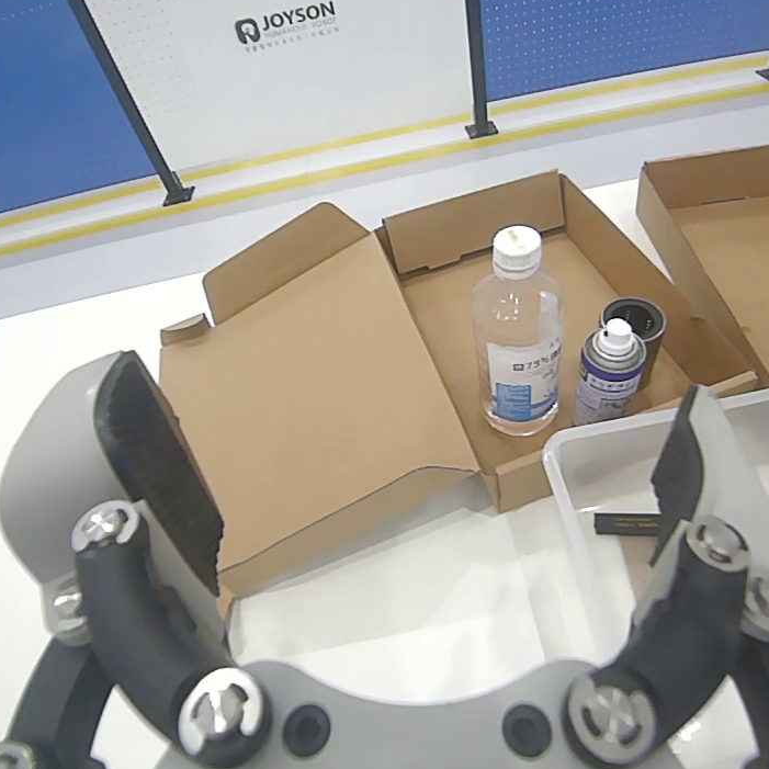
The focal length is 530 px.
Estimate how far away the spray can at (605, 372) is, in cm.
35.6
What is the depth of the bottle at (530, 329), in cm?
37.0
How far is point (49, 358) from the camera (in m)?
0.604
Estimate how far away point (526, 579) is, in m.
0.374
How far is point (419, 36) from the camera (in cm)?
217.5
